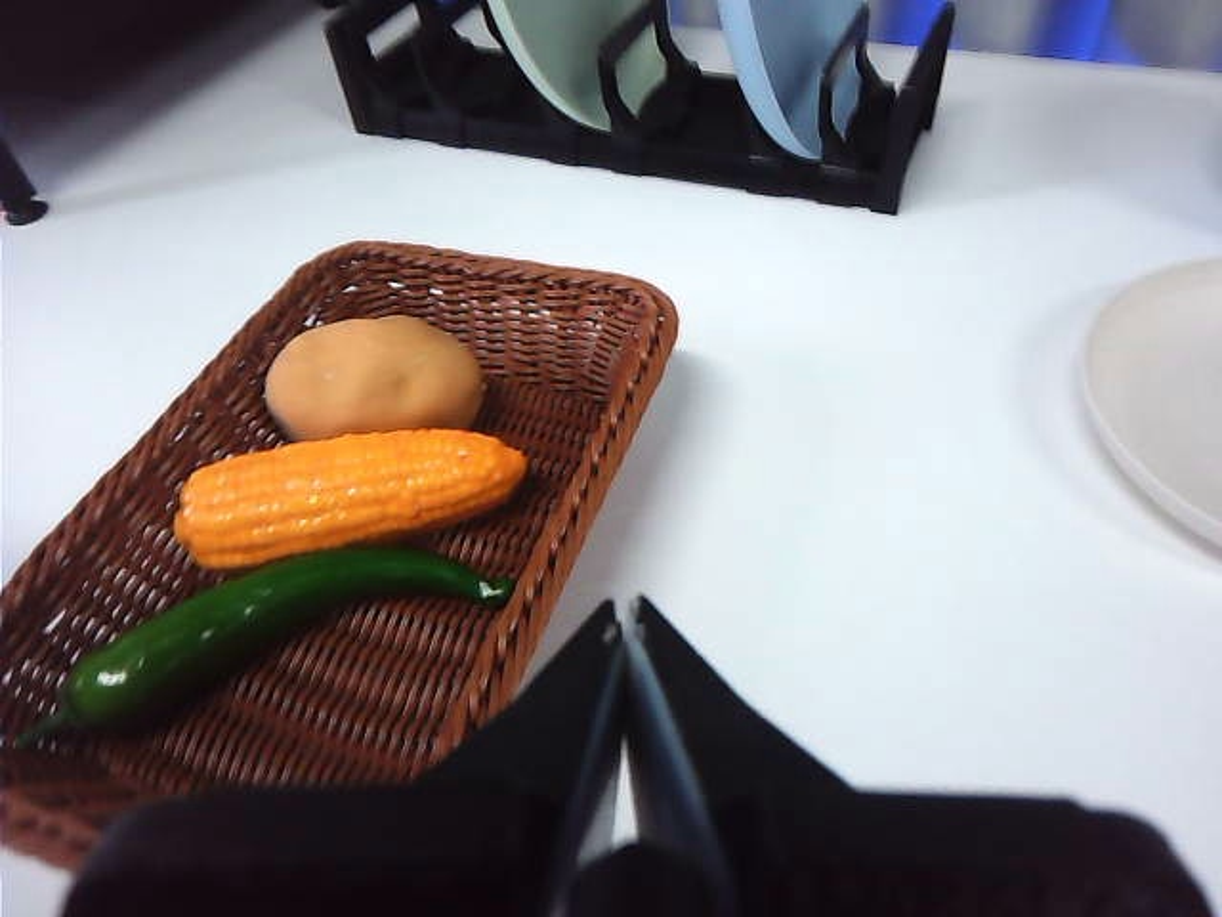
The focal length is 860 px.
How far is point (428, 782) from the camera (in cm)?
8.0
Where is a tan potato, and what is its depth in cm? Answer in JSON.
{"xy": [373, 375], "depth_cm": 35.9}
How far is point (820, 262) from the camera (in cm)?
51.1
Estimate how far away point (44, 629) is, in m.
0.317
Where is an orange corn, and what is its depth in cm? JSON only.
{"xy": [350, 493], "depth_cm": 34.1}
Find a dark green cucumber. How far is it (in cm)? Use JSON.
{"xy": [251, 619], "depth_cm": 32.2}
